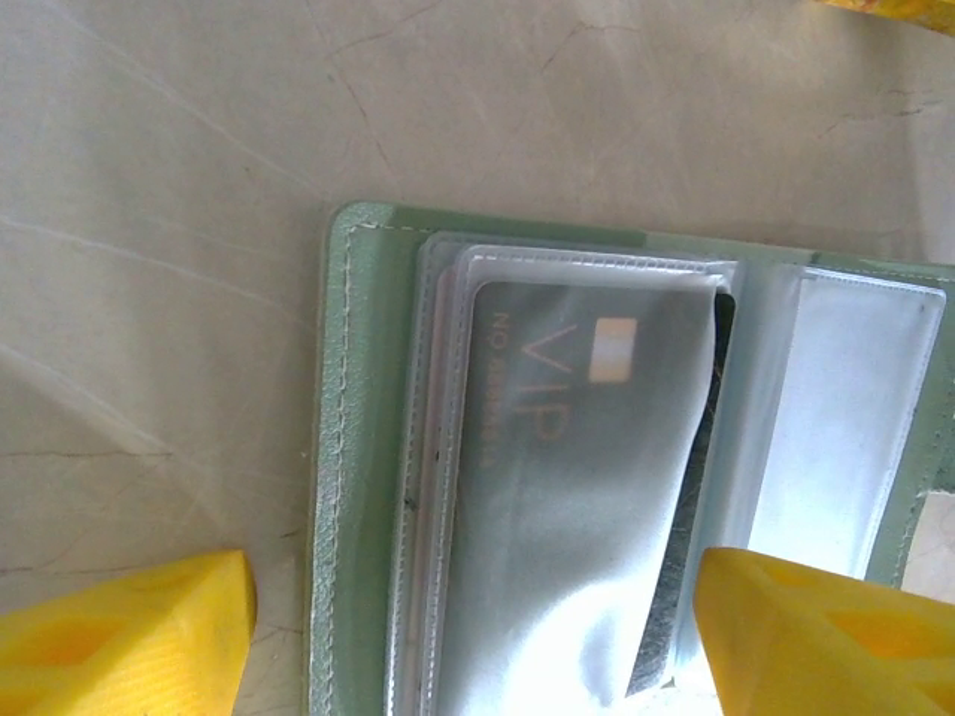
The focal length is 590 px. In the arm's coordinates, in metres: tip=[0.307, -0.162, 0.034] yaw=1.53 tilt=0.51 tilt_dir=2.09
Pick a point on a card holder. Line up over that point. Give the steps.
Card holder: pixel (346, 448)
Where the gripper would land: (470, 577)
Gap right in the picture ~ -0.017 m
Gap up in the picture ~ 0.021 m
Picture right, in the arm's axes = (cos(yaw), sin(yaw)) = (cos(1.53), sin(1.53)) = (0.041, 0.999)
Picture up, in the arm's axes = (-sin(yaw), cos(yaw)) = (-0.999, 0.041)
Move = gap right * picture right + gap up * picture up = -0.017 * (0.041, 0.999) + 0.021 * (-0.999, 0.041) = (-0.022, -0.016) m
Target = tip + move = (0.307, -0.162) + (-0.022, -0.016) = (0.285, -0.178) m
Length of the move = sqrt((-0.022)**2 + (-0.016)**2) = 0.027 m
Already lined up (within 0.02 m)? 0.027 >= 0.02, so no
